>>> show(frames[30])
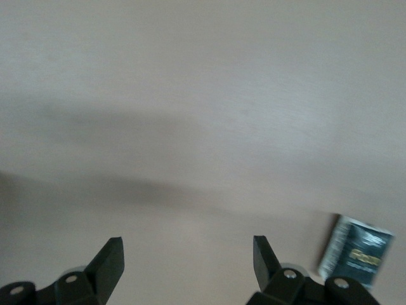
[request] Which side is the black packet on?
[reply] right
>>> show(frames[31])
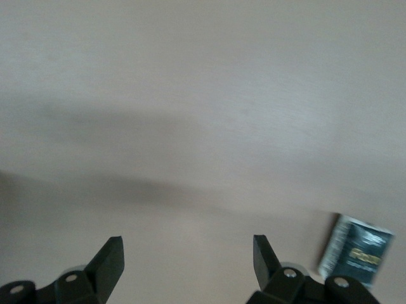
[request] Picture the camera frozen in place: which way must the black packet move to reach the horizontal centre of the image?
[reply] left
